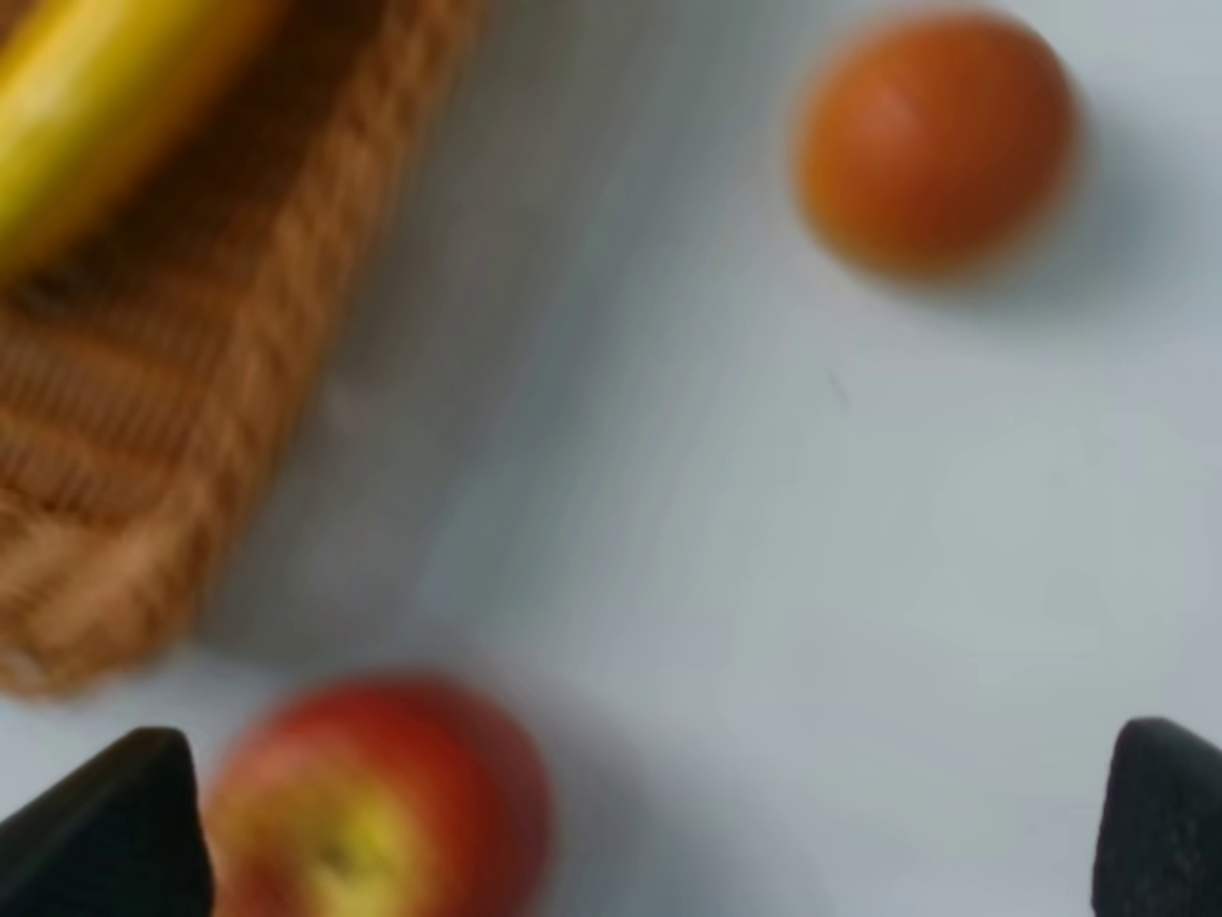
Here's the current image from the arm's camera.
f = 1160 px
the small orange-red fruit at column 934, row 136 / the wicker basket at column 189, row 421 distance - 20.0 cm
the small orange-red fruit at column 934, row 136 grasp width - 6.7 cm
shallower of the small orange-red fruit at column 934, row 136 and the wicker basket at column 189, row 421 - The small orange-red fruit
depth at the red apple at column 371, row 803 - 24.9 cm
